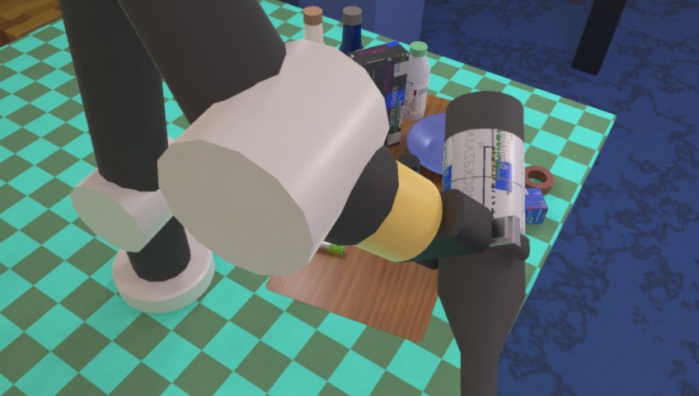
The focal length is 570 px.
[request] What depth would a depth sensor at the camera report for the bottle seen at <416, 82>?
A. 55.9 centimeters
B. 31.0 centimeters
C. 100.7 centimeters
D. 17.2 centimeters
[reply] C.
[request] Compute the norm of the vector from the point at <330, 339> to the battery seen at <332, 247>.
A. 6.5 centimeters
B. 14.4 centimeters
C. 31.5 centimeters
D. 3.0 centimeters
[reply] B.
[request] Kindly provide the distance between the bottle seen at <416, 82> and the point at <146, 298>.
A. 105.6 centimeters
B. 31.3 centimeters
C. 57.5 centimeters
[reply] C.
[request] What's nearer the camera in this picture, the point at <21, 332> or the point at <423, 114>?
A. the point at <21, 332>
B. the point at <423, 114>
[reply] A.
[request] Distance between the point at <423, 114> and the point at <21, 332> please
A. 73.5 centimeters
B. 49.5 centimeters
[reply] A.
[request] What depth does the camera see the point at <386, 153> at?
A. 159.0 centimeters
B. 18.6 centimeters
C. 38.0 centimeters
D. 77.8 centimeters
[reply] C.
[request] How distant is the point at <384, 290> from the point at <386, 153>?
A. 44.6 centimeters
B. 21.2 centimeters
C. 10.1 centimeters
[reply] A.
